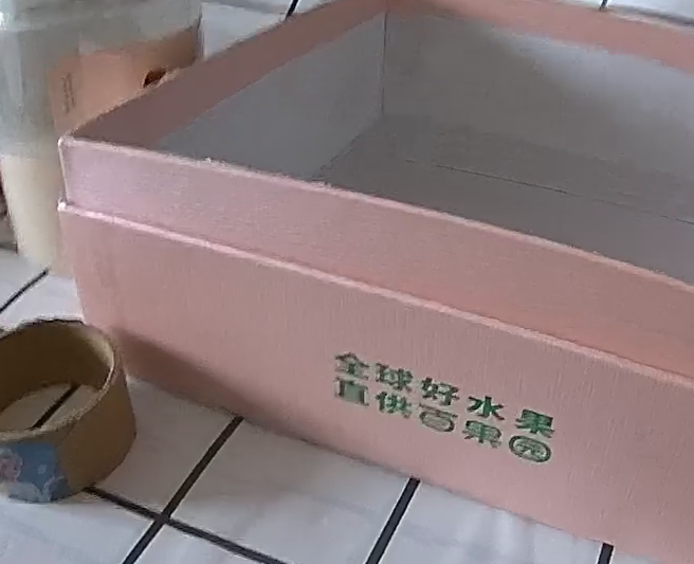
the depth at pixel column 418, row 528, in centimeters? 16.3
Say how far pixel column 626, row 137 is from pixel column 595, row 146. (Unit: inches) 0.6
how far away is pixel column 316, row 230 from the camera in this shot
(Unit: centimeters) 15.3
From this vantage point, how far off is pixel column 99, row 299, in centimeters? 18.9
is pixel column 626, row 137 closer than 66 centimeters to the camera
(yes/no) yes
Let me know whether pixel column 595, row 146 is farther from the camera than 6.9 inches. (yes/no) yes
